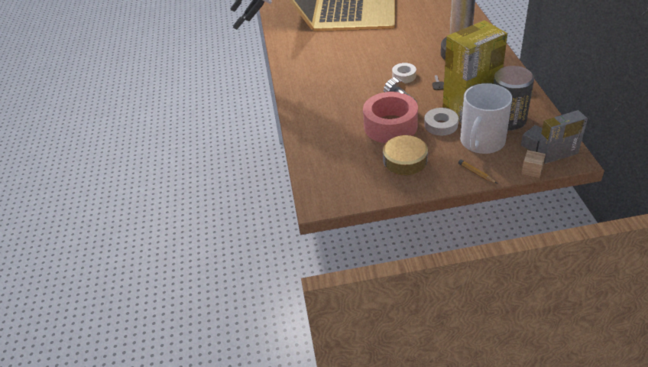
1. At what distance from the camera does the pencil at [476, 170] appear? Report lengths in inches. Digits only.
44.5
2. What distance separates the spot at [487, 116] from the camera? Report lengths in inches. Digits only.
44.0
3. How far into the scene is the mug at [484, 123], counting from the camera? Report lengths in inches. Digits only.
44.4
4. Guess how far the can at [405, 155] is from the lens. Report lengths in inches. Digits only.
44.9
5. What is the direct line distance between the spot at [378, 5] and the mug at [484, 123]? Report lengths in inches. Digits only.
24.9
